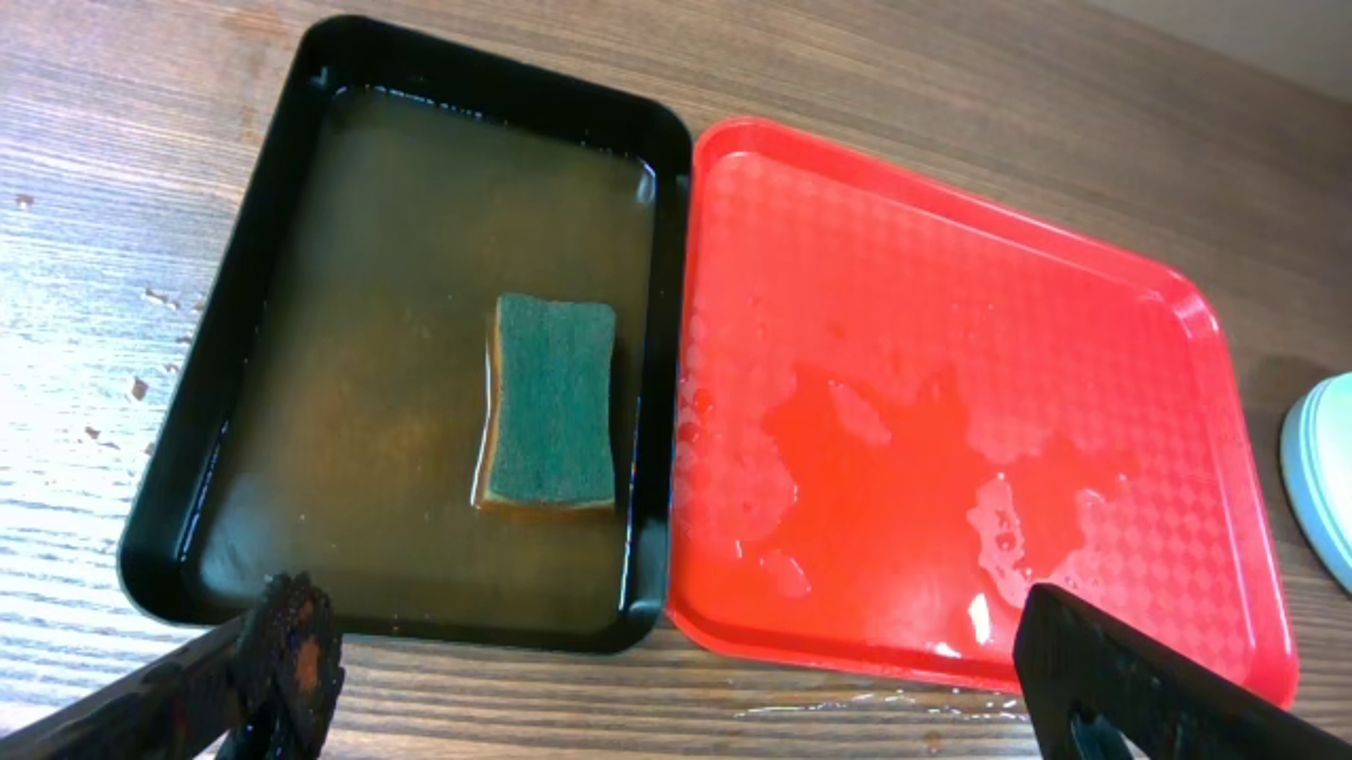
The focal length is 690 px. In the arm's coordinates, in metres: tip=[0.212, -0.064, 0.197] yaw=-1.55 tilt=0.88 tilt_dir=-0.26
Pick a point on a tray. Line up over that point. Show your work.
Tray: pixel (472, 178)
Going straight down, the gripper lands at: (512, 643)
Offset right in the image ≈ -0.041 m
Offset up in the image ≈ 0.220 m
Image right, in the arm's axes = (cos(yaw), sin(yaw)) = (cos(-1.55), sin(-1.55)) = (0.021, -1.000)
Image up, in the arm's axes = (-sin(yaw), cos(yaw)) = (1.000, 0.021)
Move = offset right × image right + offset up × image up = -0.041 × (0.021, -1.000) + 0.220 × (1.000, 0.021) = (0.219, 0.046) m
New position = tip + move = (0.212, -0.064) + (0.219, 0.046) = (0.431, -0.018) m
Distance to move = √(0.219² + 0.046²) = 0.224 m
Lined up to begin with (within 0.02 m)? 0.224 ≥ 0.02, so no
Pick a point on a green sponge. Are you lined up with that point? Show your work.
Green sponge: pixel (546, 444)
Going straight down, the gripper lands at: (512, 643)
Offset right in the image ≈ 0.004 m
Offset up in the image ≈ 0.078 m
Image right, in the arm's axes = (cos(yaw), sin(yaw)) = (cos(-1.55), sin(-1.55)) = (0.021, -1.000)
Image up, in the arm's axes = (-sin(yaw), cos(yaw)) = (1.000, 0.021)
Move = offset right × image right + offset up × image up = 0.004 × (0.021, -1.000) + 0.078 × (1.000, 0.021) = (0.078, -0.002) m
New position = tip + move = (0.212, -0.064) + (0.078, -0.002) = (0.290, -0.066) m
Distance to move = √(0.078² + (-0.002)²) = 0.078 m
Lined up (within 0.02 m)? 0.078 ≥ 0.02, so no
